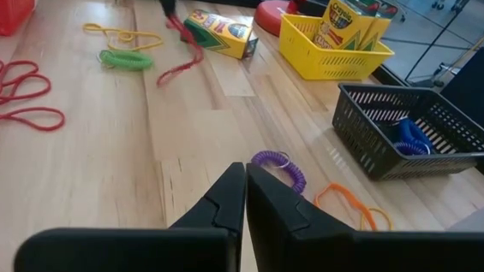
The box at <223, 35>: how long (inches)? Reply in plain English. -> I'd say 4.4 inches.
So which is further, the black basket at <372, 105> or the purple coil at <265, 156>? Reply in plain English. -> The black basket, by depth.
